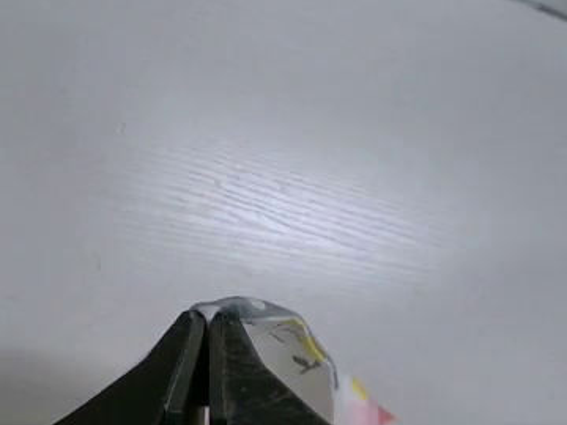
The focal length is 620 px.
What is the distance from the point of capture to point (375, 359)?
39.3cm

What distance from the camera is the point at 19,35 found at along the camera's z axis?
0.34 meters

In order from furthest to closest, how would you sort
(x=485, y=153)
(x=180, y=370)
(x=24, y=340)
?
(x=485, y=153), (x=24, y=340), (x=180, y=370)

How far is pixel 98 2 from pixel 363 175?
0.19m

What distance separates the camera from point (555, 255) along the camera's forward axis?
1.493 feet

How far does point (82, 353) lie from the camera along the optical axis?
0.33 metres

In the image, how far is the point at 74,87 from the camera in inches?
13.51

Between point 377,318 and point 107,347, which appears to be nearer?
point 107,347

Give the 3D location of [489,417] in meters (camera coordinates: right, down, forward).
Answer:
(0.140, 0.140, 0.422)

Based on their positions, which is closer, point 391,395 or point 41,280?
point 41,280

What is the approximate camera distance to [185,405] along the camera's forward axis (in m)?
0.09

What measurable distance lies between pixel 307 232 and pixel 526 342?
0.18 m

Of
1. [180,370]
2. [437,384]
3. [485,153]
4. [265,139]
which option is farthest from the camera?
[485,153]

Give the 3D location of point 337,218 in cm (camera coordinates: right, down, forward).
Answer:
(3.4, 0.4, 39.4)

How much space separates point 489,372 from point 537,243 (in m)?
0.10

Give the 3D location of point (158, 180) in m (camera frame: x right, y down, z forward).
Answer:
(-0.073, -0.018, 0.355)

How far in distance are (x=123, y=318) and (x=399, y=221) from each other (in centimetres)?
18.7

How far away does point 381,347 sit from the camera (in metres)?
0.40

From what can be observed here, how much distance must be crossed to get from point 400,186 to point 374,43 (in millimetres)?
95

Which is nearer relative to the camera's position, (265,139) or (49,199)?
(49,199)

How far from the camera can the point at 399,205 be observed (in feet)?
1.35

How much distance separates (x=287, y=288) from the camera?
376mm

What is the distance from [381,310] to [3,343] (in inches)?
9.00
